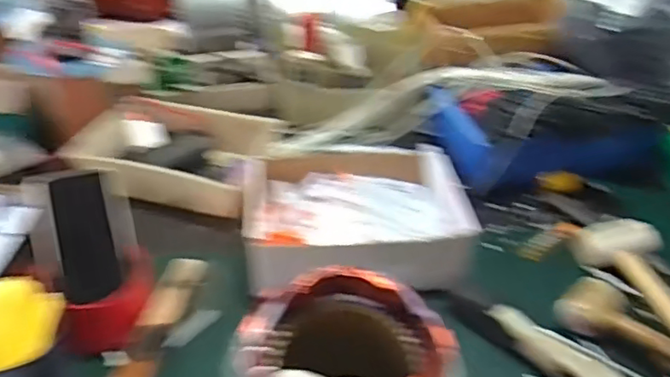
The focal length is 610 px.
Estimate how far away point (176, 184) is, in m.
0.809
